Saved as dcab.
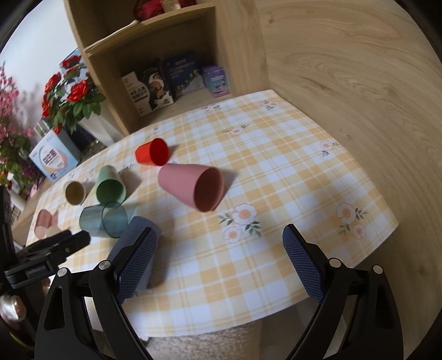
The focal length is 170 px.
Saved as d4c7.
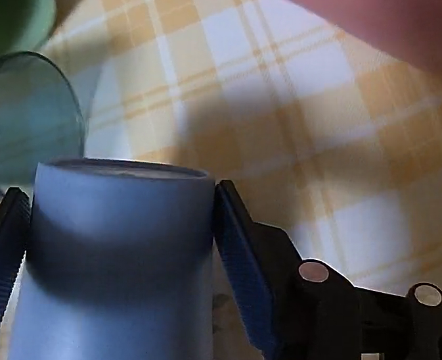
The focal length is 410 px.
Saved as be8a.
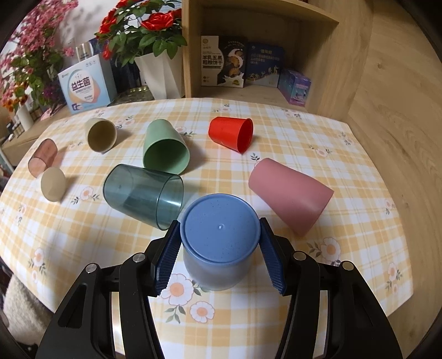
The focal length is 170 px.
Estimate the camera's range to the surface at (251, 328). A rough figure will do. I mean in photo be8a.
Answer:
I'd say 13 cm.
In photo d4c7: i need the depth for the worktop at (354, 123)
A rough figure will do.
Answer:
16 cm.
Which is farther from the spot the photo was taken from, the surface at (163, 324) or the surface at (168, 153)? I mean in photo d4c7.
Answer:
The surface at (168, 153).
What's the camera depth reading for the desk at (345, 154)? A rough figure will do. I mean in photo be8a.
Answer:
It's 34 cm away.
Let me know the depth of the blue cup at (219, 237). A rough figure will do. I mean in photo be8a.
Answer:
Approximately 10 cm.
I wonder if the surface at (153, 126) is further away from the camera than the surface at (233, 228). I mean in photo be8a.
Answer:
Yep.
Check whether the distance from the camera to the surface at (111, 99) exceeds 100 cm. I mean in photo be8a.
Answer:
Nope.
